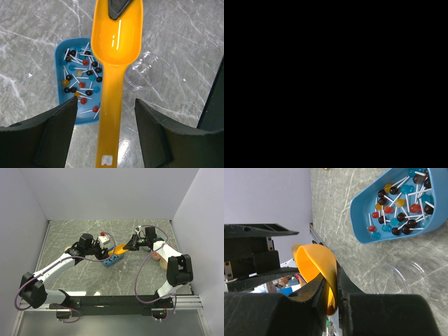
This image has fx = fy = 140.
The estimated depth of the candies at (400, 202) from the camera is 223mm.
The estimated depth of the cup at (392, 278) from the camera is 302mm.
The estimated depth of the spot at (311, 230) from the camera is 859mm.
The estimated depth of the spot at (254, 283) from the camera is 235mm.
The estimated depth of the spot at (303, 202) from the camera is 763mm.
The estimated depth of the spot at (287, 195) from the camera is 708mm.
